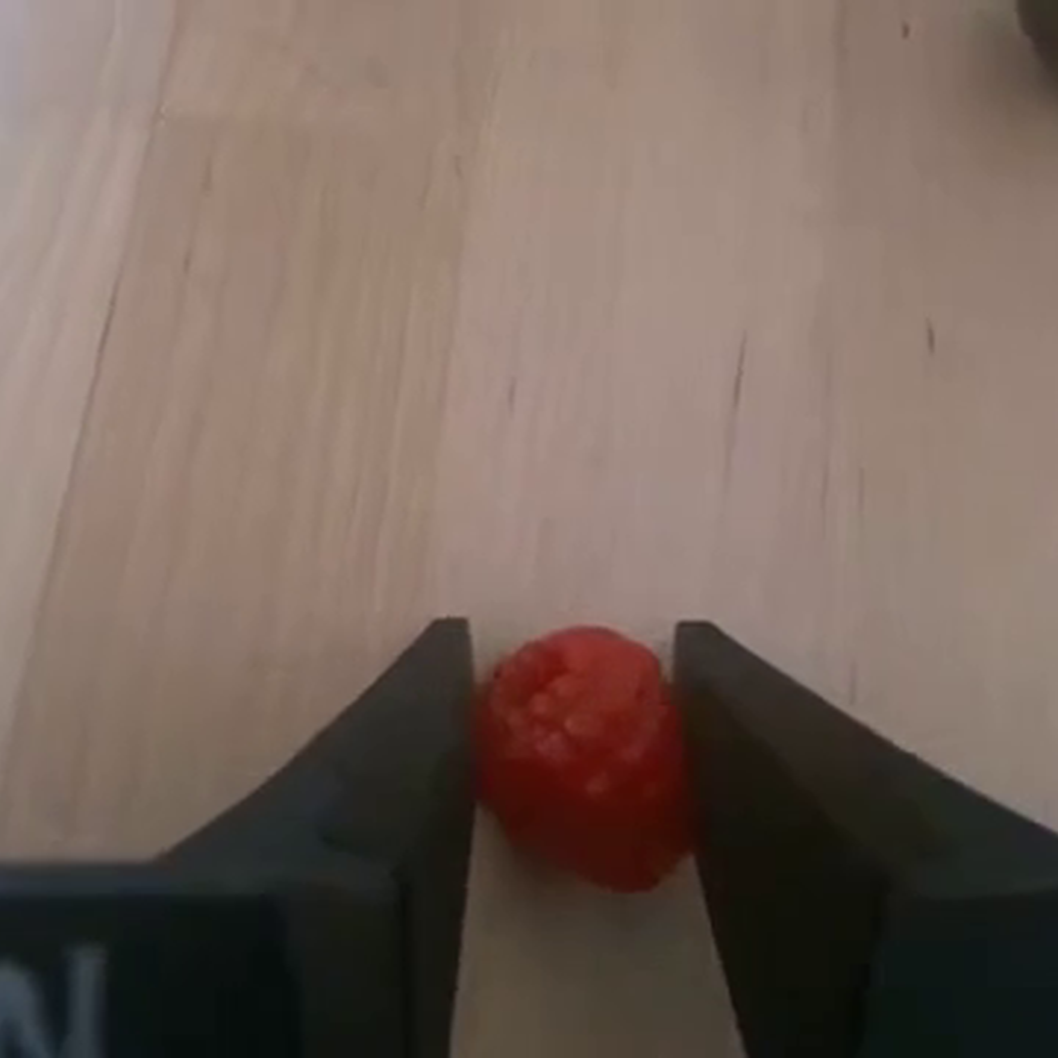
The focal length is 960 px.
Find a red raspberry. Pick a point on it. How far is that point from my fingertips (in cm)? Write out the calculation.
Where the fingertips would meet: pixel (583, 681), depth ≈ 10.9 cm
Red raspberry: pixel (583, 777), depth ≈ 8.6 cm
Forward = object depth - fingertip depth = 8.6 - 10.9 = -2.3 cm
Right of the fingertips ≈ -0.2 cm
Down from the fingertips ≈ 0.5 cm
Straight-line distance = √(forward² + right² + down²) = √((-2.3)² + (-0.2)² + 0.5²) = 2.4 cm
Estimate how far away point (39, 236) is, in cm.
11.4
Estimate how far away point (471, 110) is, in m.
0.116
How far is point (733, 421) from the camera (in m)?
0.104
